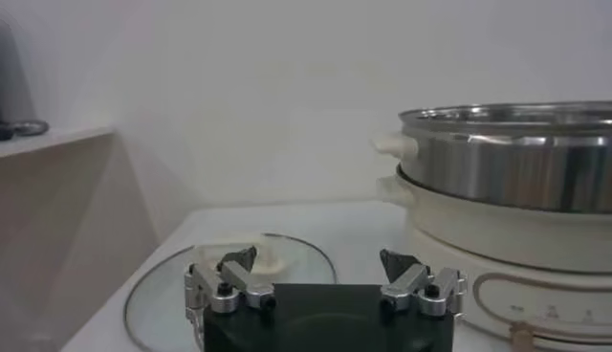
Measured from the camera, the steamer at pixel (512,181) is 27.7 cm away.
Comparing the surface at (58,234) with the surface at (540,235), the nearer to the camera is the surface at (540,235).
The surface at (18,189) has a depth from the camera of 67.7 cm.
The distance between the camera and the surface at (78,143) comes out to 68.7 cm.
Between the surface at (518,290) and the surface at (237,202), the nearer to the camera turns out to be the surface at (518,290).
